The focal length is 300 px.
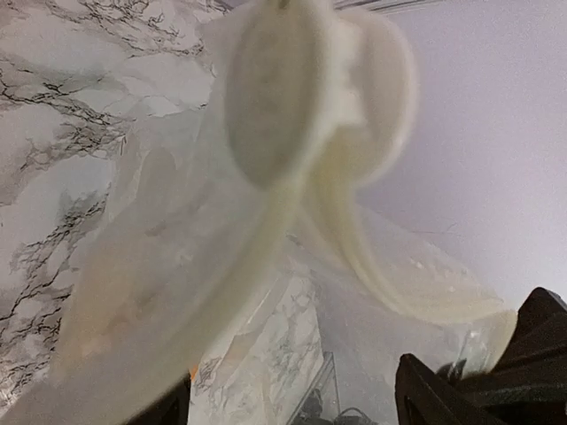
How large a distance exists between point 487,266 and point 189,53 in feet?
1.96

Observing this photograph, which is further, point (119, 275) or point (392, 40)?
point (392, 40)

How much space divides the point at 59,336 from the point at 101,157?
148 millimetres

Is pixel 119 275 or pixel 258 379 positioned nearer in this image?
pixel 119 275

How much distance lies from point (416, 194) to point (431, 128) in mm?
124

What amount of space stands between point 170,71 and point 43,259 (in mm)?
238

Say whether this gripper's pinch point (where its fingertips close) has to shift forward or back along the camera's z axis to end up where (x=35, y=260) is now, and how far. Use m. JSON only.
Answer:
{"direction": "forward", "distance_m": 0.063}

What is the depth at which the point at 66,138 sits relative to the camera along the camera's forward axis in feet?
0.60

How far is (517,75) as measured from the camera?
0.39m

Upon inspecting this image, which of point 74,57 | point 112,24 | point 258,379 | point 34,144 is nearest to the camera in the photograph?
point 34,144

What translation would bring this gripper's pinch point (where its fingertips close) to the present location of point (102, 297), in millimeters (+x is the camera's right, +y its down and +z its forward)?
(-155, 12, 115)

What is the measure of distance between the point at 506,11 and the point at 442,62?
189mm

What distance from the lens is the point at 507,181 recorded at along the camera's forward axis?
43.6cm

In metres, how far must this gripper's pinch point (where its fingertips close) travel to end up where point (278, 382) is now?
0.41

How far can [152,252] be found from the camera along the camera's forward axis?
9.54 inches

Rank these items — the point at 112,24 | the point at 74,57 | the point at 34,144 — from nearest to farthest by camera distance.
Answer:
the point at 34,144 → the point at 74,57 → the point at 112,24

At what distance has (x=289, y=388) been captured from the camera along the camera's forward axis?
18.46 inches

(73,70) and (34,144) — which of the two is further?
(73,70)

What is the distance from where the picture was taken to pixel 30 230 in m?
0.15

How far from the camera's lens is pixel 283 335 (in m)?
0.48

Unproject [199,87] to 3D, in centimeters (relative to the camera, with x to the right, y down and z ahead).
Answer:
(-11.1, -16.3, 33.6)

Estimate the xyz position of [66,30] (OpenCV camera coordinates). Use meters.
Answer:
(-0.191, -0.161, 0.171)

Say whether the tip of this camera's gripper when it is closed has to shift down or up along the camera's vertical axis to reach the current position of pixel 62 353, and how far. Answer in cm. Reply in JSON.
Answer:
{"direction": "down", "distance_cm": 5.7}

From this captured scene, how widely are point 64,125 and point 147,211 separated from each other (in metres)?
0.11

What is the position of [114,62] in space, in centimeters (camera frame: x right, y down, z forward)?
(-16.4, -14.7, 22.3)

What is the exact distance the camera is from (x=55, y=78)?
6.68 inches

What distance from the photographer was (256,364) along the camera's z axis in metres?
0.40
